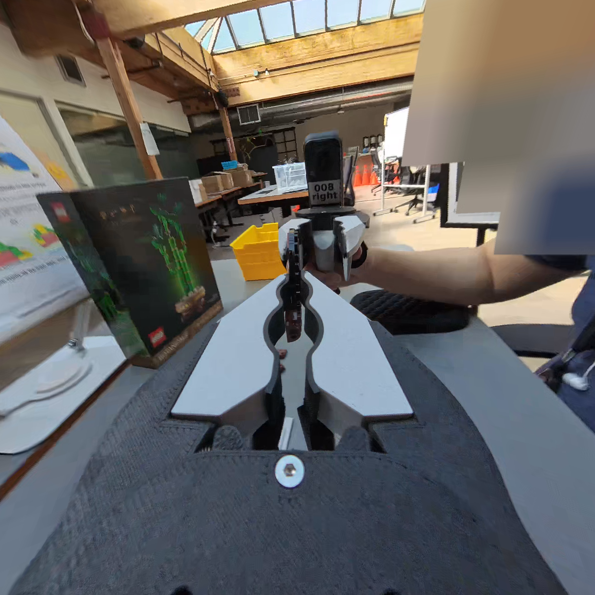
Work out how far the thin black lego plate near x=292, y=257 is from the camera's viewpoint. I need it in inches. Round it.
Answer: 5 inches
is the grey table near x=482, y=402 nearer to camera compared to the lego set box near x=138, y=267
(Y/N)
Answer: Y
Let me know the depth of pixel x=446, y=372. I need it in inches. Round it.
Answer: 13 inches
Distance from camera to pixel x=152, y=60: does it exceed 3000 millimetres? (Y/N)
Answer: Y
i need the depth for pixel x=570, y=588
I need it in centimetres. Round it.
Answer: 16 centimetres
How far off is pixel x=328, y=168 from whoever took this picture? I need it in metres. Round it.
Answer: 0.29 metres
